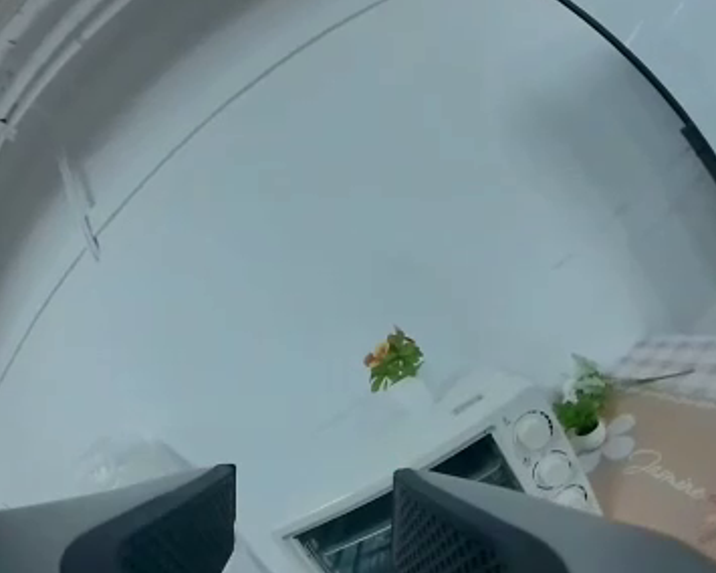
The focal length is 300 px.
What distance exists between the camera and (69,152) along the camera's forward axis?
3.628 ft

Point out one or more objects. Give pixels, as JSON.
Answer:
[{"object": "wire rack", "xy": [372, 557]}]

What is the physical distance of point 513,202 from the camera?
0.782m

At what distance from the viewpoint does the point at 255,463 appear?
0.763 meters

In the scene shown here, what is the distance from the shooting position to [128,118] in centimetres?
106.0

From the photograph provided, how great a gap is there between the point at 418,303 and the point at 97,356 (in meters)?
1.157

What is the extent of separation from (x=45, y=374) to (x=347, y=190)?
59.82 inches

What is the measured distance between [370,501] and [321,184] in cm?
78.1

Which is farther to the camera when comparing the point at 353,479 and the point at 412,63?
the point at 412,63

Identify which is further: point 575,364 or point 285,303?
point 285,303

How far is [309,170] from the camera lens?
0.873 m

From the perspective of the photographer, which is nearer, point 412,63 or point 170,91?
point 412,63

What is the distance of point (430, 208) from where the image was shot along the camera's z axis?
80.8 cm

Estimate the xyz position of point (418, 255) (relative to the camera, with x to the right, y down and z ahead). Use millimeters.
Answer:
(157, -82, 793)

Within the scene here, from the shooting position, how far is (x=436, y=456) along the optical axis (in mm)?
335

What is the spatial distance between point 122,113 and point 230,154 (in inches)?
29.84

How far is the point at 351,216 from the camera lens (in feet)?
2.733

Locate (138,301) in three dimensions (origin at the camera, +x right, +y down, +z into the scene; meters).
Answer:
(-0.757, 0.037, 0.896)
